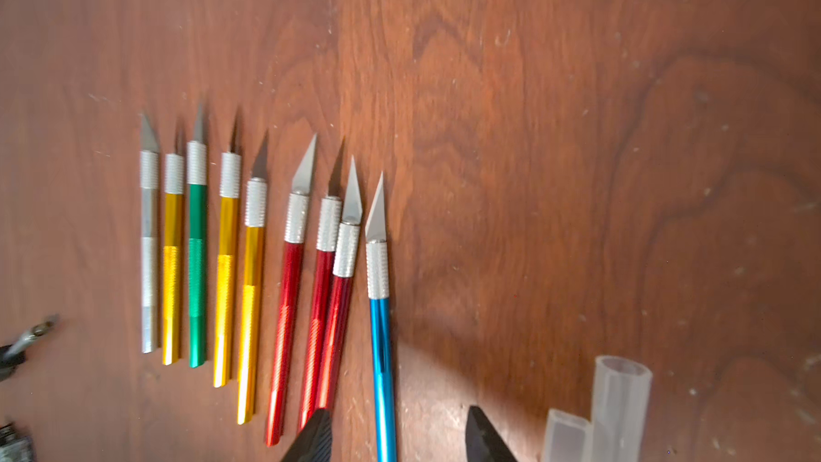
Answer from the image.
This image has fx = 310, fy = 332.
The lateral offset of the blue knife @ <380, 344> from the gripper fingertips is 0.8 cm to the left.
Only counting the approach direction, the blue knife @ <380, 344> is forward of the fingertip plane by 3.1 cm.
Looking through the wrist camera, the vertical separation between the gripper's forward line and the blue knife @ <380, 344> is 0.3 cm up.
